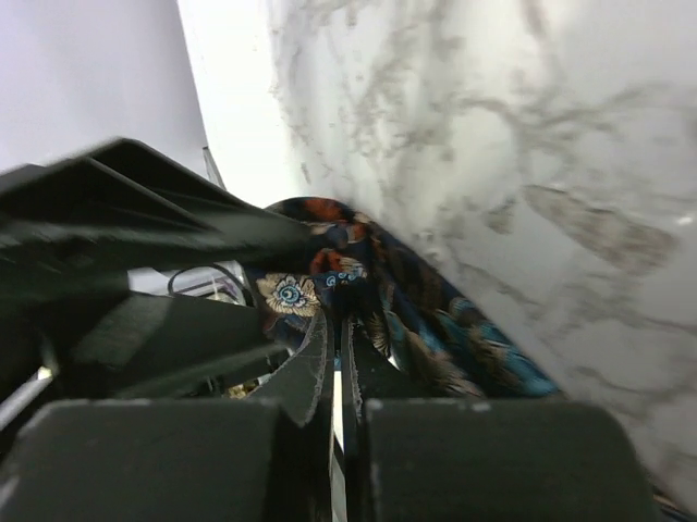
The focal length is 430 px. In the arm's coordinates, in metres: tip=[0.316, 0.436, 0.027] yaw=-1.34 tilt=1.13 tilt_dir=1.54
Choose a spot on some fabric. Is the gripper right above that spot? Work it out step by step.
Fabric: at (356, 271)
Where the gripper would land: (340, 321)
Offset right in the picture ≈ -0.001 m
Offset up in the picture ≈ 0.019 m
Picture right, in the arm's axes = (cos(yaw), sin(yaw)) = (cos(-1.34), sin(-1.34)) = (0.229, -0.973)
Picture up, in the arm's axes = (-sin(yaw), cos(yaw)) = (0.973, 0.229)
Move = offset right × picture right + offset up × picture up = -0.001 × (0.229, -0.973) + 0.019 × (0.973, 0.229) = (0.018, 0.005) m
Goal = tip + move = (0.316, 0.436) + (0.018, 0.005) = (0.334, 0.441) m
Distance to move = √(0.018² + 0.005²) = 0.019 m
Lined up (within 0.02 m)? 0.019 < 0.02, so yes
